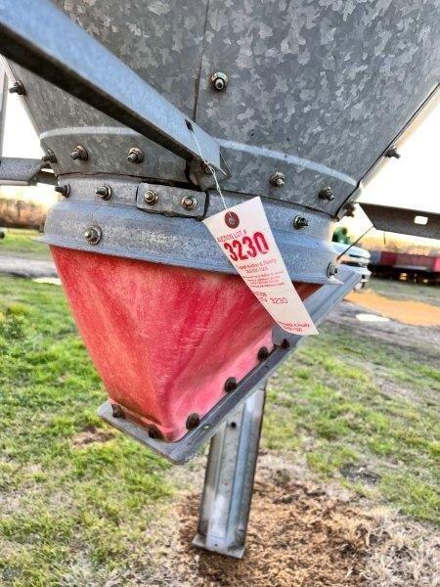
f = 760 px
How long is the auction tag at (260,263)? Answer: It's about 15.5 cm long.
What does the metal support leg at (232,478) measure across? Answer: Looks like 11.0 cm.
I need the length of the metal edge lip. Answer: Roughly 35.4 cm.
Is it the metal support leg at (232,478) or the auction tag at (260,263) that's closer to the camera? Answer: Closer: the auction tag
